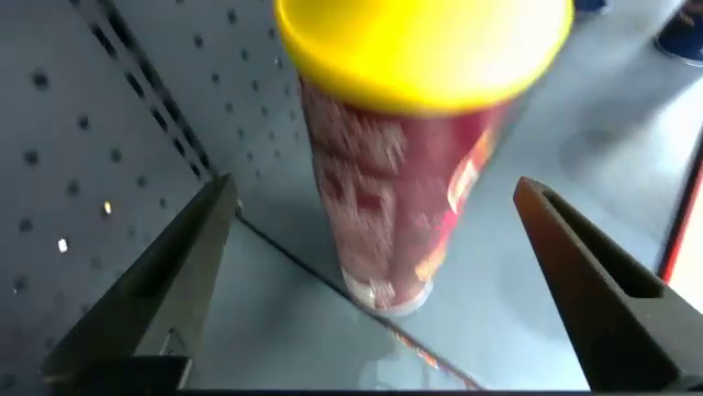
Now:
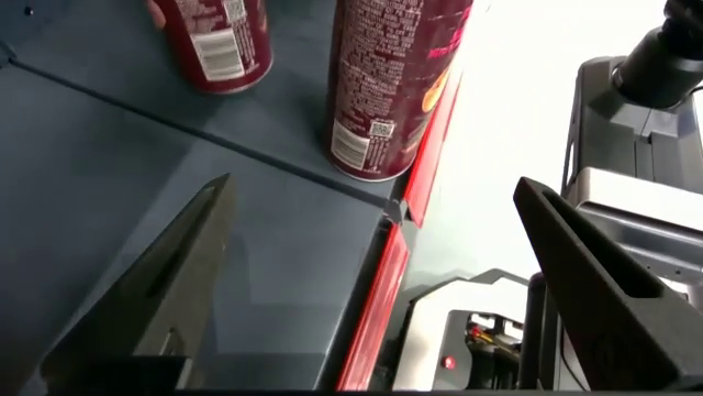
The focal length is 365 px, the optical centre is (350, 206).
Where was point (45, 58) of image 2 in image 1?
[262, 216]
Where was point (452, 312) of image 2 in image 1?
out of view
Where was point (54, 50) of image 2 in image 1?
[269, 207]
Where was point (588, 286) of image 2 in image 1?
on the gripper
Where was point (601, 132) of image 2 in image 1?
out of view
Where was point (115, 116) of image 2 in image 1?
[311, 287]
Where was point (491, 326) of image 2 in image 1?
out of view
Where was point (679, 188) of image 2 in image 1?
out of view
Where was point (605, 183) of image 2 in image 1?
out of view
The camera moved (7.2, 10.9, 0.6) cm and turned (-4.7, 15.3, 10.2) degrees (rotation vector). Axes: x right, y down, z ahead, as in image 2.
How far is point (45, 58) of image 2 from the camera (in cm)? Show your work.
In image 1: (262, 216)
Lens distortion: small
Corrected for the turn = (262, 216) rotated by (4.7, -15.3, -10.2) degrees = (150, 212)
Parallax in y = 212 - 58 = 154 px
Pixels from centre = 212 - 206 = 6 px
Depth = (focal length × move down - pixels from centre × move ahead) / parallax = (365 × 10.9 - 6 × 0.6) / 154 = (3978.5 - 3.6) / 154 = 3974.9 / 154 = 25.8 cm
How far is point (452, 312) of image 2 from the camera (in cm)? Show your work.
In image 1: out of view, so can't triangulate
Depth ≈ 98.9 cm
